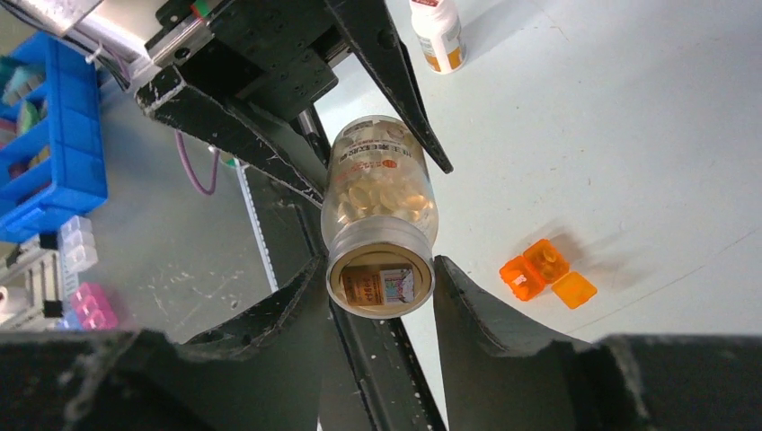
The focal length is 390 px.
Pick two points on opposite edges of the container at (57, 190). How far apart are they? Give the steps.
Real size ≈ 33.1 cm
Edges: (53, 39), (53, 231)
Size in the image = 231 − 39 = 192 px
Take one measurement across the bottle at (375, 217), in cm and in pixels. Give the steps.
Real size ≈ 5.0 cm
Edges: (321, 217), (438, 217)
Size in the image = 438 − 321 = 117 px
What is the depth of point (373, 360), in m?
0.427
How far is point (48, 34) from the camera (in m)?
0.645
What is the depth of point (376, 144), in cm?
17.2
